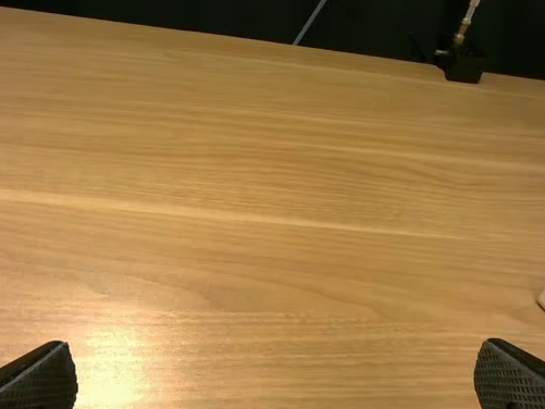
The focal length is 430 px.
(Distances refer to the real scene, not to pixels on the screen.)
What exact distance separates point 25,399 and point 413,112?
47.8cm

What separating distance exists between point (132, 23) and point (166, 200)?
39.9 cm

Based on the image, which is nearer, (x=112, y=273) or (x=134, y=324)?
(x=134, y=324)

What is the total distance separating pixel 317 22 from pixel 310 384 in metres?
0.522

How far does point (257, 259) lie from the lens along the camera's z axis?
28.3 centimetres

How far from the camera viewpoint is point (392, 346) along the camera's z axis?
24.5cm

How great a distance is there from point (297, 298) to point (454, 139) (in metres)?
0.282

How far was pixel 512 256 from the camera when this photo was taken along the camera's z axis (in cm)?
32.0

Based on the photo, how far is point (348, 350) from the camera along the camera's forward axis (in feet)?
0.785

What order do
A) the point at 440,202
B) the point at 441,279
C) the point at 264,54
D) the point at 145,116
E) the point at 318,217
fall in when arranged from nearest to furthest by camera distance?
the point at 441,279 < the point at 318,217 < the point at 440,202 < the point at 145,116 < the point at 264,54

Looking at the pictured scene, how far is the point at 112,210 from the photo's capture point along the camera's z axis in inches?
11.78

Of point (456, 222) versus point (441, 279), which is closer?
point (441, 279)

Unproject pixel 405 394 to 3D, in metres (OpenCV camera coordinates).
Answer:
(0.071, 0.102, 0.223)

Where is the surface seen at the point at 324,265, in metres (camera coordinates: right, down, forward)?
(0.035, 0.042, 0.286)

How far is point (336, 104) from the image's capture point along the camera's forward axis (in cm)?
46.8

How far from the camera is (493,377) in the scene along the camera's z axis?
0.075 metres

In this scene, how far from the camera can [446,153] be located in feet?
1.385

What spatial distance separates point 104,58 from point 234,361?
0.393m

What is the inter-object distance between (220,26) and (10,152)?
0.369m

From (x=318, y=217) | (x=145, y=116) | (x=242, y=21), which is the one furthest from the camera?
(x=242, y=21)

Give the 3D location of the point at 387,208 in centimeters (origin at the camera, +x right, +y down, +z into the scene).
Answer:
(9.3, 0.3, 34.4)

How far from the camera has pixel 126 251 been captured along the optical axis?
0.272 m
